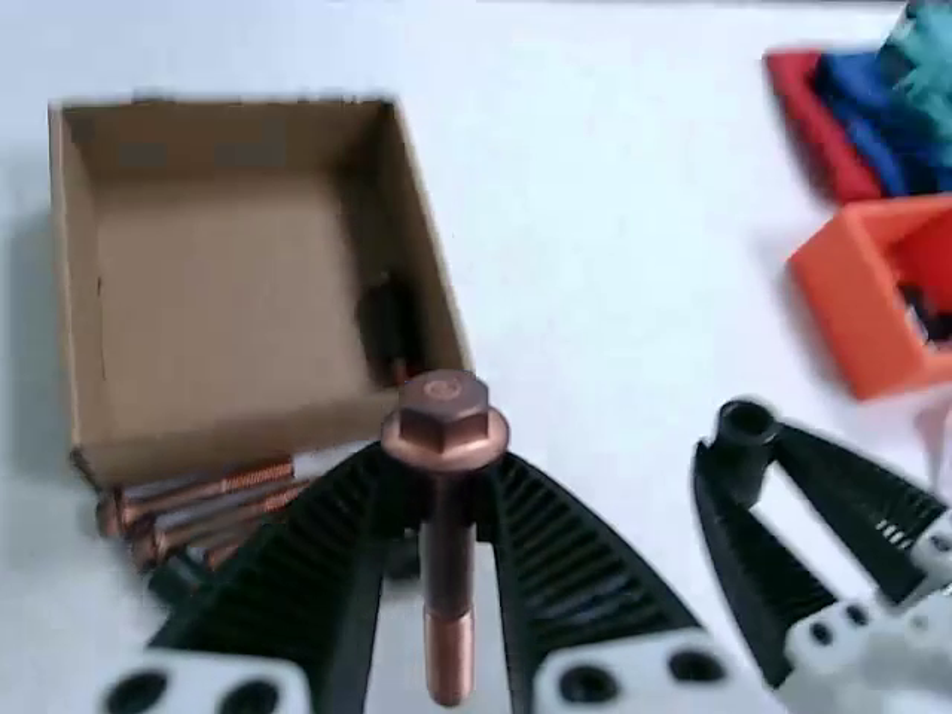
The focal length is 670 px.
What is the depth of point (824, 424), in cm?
38.0
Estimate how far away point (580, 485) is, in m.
0.328
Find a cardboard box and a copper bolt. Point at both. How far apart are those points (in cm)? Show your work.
Cardboard box: pixel (226, 229), depth ≈ 34.2 cm
Copper bolt: pixel (116, 512), depth ≈ 26.2 cm
Difference across the image ≈ 12.6 cm
Depth difference = 34.2 - 26.2 = 8.0 cm
Distance = sqrt(difference across the image^2 + depth difference^2) = sqrt(12.6^2 + 8.0^2) = 14.9 cm
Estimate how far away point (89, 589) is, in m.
0.261
